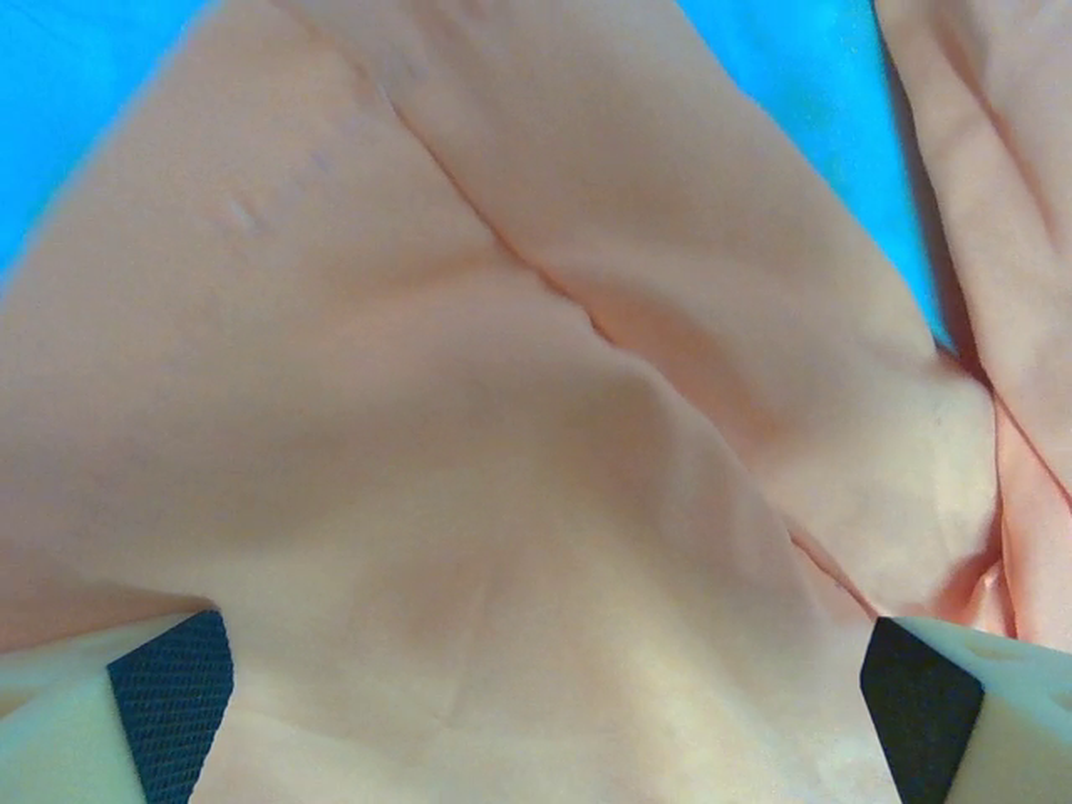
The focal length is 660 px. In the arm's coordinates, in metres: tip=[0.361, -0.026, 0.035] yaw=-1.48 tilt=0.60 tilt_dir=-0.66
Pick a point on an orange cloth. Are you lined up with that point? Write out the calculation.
Orange cloth: at (448, 344)
Going straight down, the gripper lands at: (491, 562)
Offset right in the image ≈ -0.009 m
Offset up in the image ≈ 0.038 m
Image right, in the arm's axes = (cos(yaw), sin(yaw)) = (cos(-1.48), sin(-1.48)) = (0.091, -0.996)
Image up, in the arm's axes = (-sin(yaw), cos(yaw)) = (0.996, 0.091)
Move = offset right × image right + offset up × image up = -0.009 × (0.091, -0.996) + 0.038 × (0.996, 0.091) = (0.037, 0.012) m
Target = tip + move = (0.361, -0.026) + (0.037, 0.012) = (0.398, -0.014) m
Length of the move = √(0.037² + 0.012²) = 0.039 m
Lined up (within 0.02 m)? 0.039 ≥ 0.02, so no
